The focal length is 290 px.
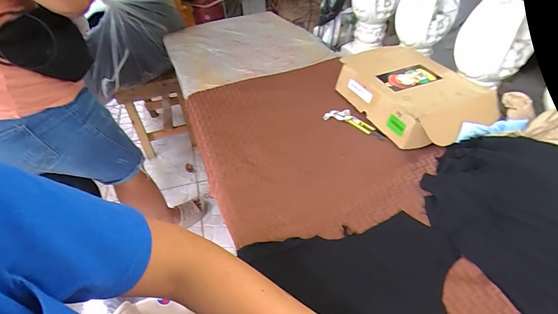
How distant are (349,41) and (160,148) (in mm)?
1147

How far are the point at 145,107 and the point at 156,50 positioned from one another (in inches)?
28.69

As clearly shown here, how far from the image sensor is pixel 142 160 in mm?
944

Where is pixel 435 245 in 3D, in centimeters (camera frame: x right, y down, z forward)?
(25.0, 14.1, 47.0)

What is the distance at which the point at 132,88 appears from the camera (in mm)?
1256

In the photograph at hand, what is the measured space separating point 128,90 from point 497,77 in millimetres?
1287

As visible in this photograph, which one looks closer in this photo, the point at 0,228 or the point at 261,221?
the point at 0,228

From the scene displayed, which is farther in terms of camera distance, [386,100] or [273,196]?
[386,100]

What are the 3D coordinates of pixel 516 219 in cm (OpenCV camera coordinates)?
(35.1, 9.3, 43.6)

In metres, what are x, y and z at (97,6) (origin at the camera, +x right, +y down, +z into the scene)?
(-0.610, -0.506, 0.991)

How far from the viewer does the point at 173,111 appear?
179.4cm

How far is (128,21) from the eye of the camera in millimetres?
1064

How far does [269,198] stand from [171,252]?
0.242 m

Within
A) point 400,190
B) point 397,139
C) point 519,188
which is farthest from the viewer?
point 397,139

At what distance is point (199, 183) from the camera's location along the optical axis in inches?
55.60

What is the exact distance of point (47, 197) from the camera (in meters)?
0.230

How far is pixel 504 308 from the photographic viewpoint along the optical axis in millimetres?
407

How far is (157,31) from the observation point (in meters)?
1.113

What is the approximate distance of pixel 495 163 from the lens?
48.9 cm

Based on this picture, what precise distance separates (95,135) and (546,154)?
0.944 metres

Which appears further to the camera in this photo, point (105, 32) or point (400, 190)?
point (105, 32)

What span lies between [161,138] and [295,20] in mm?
1073

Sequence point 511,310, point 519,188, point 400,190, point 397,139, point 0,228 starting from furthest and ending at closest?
1. point 397,139
2. point 400,190
3. point 519,188
4. point 511,310
5. point 0,228
